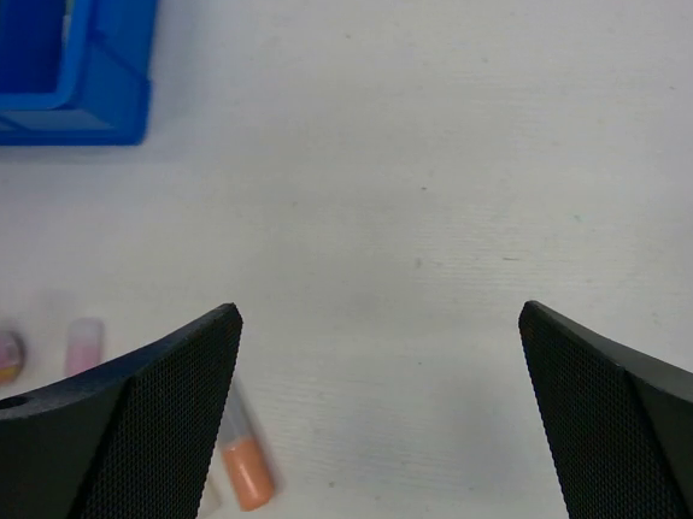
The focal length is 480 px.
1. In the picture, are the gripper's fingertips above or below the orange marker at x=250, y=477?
above
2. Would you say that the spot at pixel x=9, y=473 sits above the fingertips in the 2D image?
nope
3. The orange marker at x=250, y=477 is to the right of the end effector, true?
nope
